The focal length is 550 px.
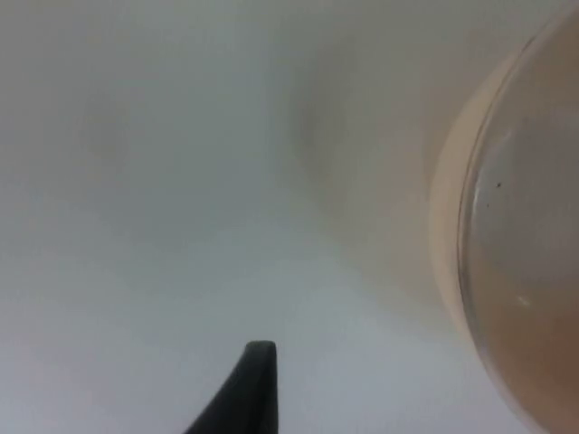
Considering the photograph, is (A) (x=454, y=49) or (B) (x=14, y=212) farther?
(A) (x=454, y=49)

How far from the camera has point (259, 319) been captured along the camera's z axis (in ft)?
0.676

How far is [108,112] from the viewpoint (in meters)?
0.187

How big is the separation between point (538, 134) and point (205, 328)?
14.5 cm

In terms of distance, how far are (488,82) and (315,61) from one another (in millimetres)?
68

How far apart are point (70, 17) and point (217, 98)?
5.3 centimetres

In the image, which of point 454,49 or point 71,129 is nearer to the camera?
point 71,129

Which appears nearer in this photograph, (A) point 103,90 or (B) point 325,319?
(A) point 103,90

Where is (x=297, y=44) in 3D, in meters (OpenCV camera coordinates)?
(0.001, -0.065, 0.197)

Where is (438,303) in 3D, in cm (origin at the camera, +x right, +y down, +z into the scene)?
(5.7, 3.0, 22.0)

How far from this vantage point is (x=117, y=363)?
0.198 meters

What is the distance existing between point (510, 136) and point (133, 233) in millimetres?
144

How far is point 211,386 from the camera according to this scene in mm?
205

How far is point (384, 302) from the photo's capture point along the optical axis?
0.707ft

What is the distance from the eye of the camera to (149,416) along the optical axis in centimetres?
20.2

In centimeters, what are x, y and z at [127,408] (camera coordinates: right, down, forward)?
(-5.9, 6.5, 20.0)

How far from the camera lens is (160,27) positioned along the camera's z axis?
18.7 centimetres

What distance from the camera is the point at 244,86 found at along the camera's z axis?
19.5 cm

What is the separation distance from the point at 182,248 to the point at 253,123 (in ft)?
0.168

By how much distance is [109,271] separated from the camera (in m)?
0.193

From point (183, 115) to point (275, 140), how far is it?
0.033 m
